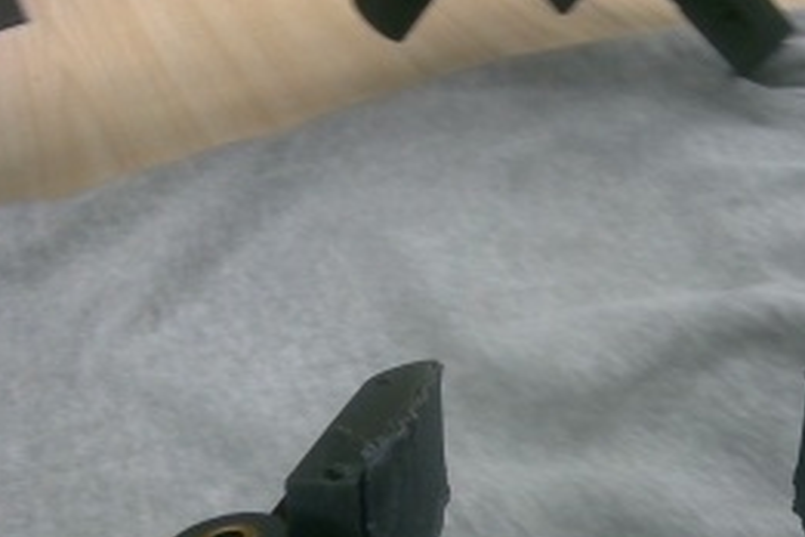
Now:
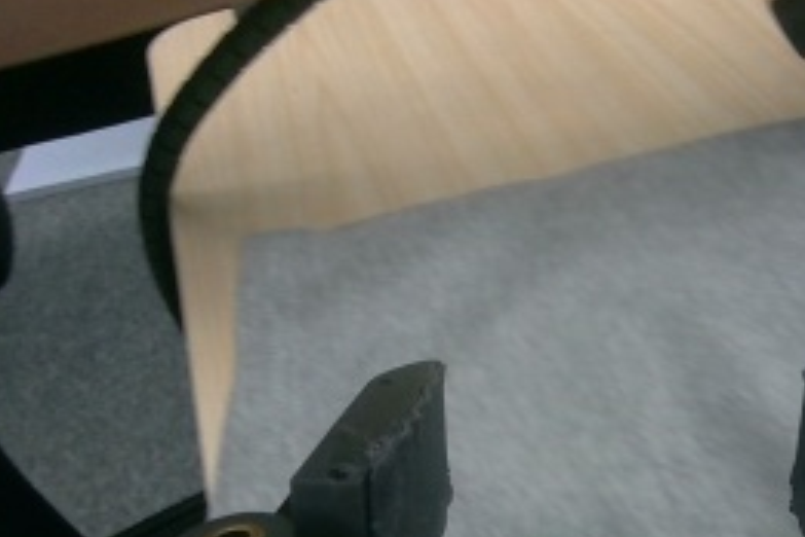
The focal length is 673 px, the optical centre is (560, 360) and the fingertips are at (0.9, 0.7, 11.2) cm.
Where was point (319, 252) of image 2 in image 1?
[42, 218]
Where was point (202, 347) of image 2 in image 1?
out of view
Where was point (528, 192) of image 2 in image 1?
[250, 147]
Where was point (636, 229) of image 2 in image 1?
[351, 170]
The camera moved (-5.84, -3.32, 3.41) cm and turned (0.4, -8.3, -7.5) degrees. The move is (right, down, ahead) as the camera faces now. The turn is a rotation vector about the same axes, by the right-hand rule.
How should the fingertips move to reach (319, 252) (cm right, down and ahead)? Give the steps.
Match in image 1: (42, 218)
Lens distortion: small
Corrected for the turn = (42, 218) rotated by (-0.4, 8.3, 7.5) degrees = (203, 181)
Disparity in x = 203 - 319 = -116 px
Pixels from centre = 203 - 560 = -357 px
Depth = (focal length * move right - pixels from centre * move ahead) / disparity = (673 * (-5.84) - (-357) * 3.41) / (-116) = (-3930.32 - (-1217.37)) / (-116) = -2712.95 / (-116) = 23.4 cm
Right of the camera = (x - centre x) * depth / focal length = (319 - 560) * 23.4 / 673 = -8.4 cm
Down from the camera = (y - centre y) * depth / focal length = (252 - 360) * 23.4 / 673 = -3.8 cm
From the fingertips = (right, down, depth) - fingertips = (-8.4, -3.8, 23.4) - (0.9, 0.7, 11.2) = (-9.3, -4.5, 12.2) cm
Would closing now pinch that exact spot? no
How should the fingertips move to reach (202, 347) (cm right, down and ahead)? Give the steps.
Match in image 1: out of view, so can't triangulate
Depth by eye: about 21.3 cm
Right of the camera = (x - centre x) * depth / focal length = (202 - 560) * 21.3 / 673 = -11.3 cm
Down from the camera = (y - centre y) * depth / focal length = (347 - 360) * 21.3 / 673 = -0.4 cm
From the fingertips = (right, down, depth) - fingertips = (-11.3, -0.4, 21.3) - (0.9, 0.7, 11.2) = (-12.2, -1.1, 10.1) cm
Would closing now pinch that exact spot? no
